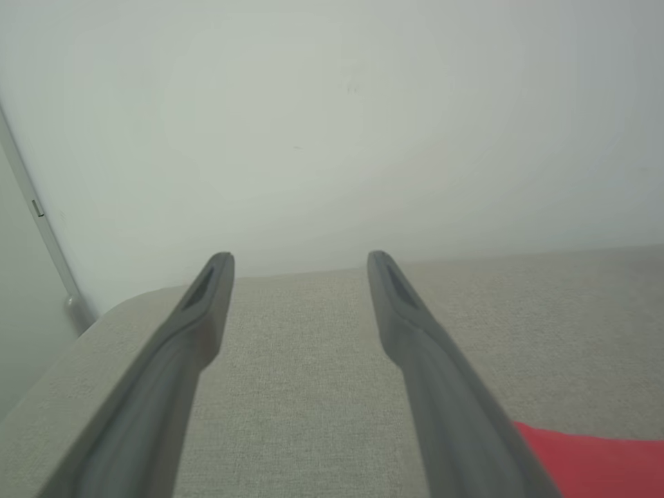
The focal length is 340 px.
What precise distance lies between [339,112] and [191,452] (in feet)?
1.743

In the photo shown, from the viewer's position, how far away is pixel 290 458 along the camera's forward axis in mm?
245

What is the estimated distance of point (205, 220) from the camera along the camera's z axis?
0.680 m

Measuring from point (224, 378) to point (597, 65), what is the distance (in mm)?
731

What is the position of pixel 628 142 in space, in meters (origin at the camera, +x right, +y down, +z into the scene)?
(0.533, -0.191, 0.612)

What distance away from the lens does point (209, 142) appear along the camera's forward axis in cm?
61.0

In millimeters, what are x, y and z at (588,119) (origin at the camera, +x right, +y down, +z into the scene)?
(449, -227, 595)

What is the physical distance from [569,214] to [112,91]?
879 millimetres

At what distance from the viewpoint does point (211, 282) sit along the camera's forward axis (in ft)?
0.286

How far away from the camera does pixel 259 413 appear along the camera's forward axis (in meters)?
0.281

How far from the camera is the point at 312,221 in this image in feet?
2.224

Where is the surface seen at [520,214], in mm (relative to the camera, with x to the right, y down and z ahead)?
(364, -68, 669)

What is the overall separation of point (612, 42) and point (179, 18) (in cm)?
70.8

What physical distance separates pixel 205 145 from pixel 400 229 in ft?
1.326

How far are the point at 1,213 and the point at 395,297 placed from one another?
2.588ft

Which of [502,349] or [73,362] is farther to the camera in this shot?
[73,362]

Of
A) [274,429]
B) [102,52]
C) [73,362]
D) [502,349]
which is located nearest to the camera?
[274,429]

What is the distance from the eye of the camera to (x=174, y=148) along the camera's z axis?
24.19 inches

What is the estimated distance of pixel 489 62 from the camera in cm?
55.8

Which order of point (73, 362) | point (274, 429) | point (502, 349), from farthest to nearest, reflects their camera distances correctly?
point (73, 362)
point (502, 349)
point (274, 429)

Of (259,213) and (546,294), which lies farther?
(259,213)

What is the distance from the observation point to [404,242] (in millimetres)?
694

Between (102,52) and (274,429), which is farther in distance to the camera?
(102,52)
